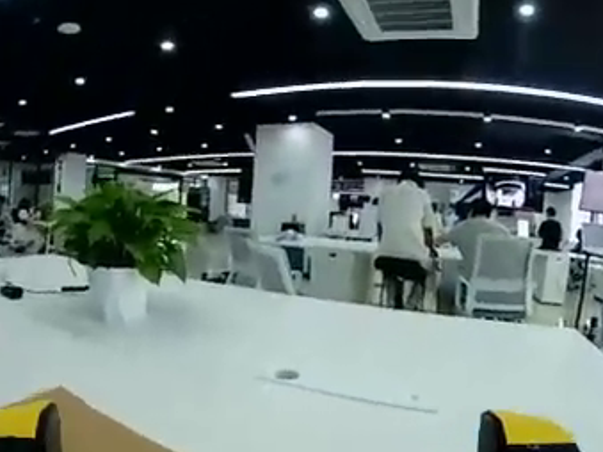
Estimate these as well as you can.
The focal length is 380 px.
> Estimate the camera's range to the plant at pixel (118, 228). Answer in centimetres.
77.2
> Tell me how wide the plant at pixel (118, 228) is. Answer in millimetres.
178
